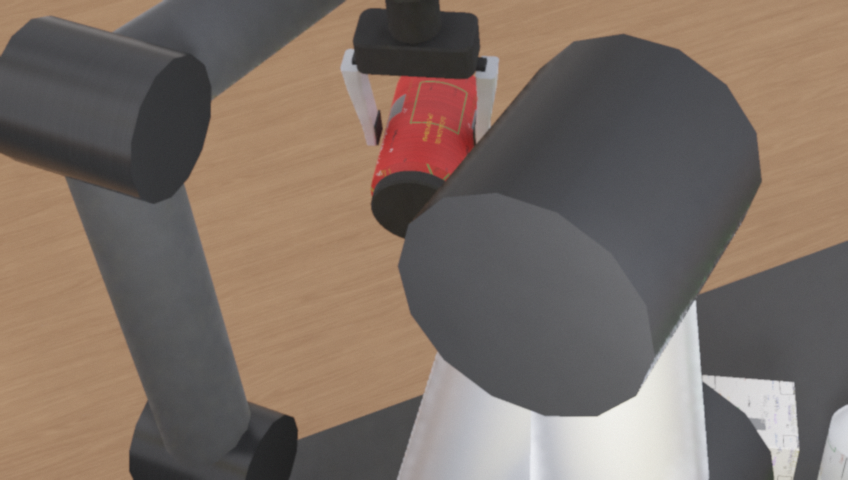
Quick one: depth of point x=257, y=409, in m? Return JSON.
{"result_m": 1.23}
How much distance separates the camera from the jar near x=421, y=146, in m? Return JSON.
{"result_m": 1.45}
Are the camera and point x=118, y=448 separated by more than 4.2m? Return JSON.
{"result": false}
